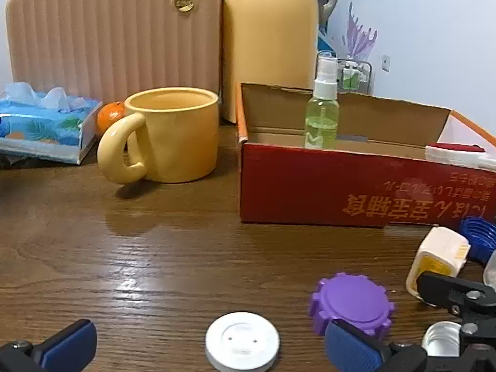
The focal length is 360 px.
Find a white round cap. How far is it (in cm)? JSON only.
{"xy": [242, 350], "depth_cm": 18.4}
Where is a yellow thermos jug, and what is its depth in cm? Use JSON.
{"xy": [271, 9], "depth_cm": 39.7}
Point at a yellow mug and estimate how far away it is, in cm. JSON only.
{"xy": [165, 141], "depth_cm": 32.6}
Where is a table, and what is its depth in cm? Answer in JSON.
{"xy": [69, 259], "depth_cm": 25.8}
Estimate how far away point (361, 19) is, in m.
1.845
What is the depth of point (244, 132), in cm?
27.1
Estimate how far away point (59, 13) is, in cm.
38.0
